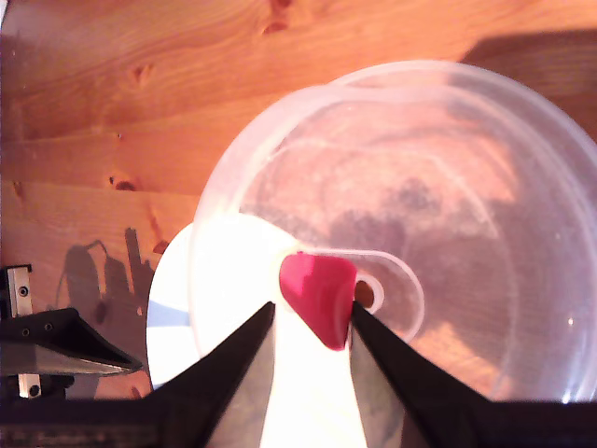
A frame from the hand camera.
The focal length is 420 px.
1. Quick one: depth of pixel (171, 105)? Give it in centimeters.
~30.6 cm
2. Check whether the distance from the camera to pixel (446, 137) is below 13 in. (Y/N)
Y
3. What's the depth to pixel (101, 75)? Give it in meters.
~0.363 m
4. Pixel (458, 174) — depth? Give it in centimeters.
~18.1 cm
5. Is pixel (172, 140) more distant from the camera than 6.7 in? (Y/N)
Y
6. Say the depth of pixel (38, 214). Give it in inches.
~18.9 in
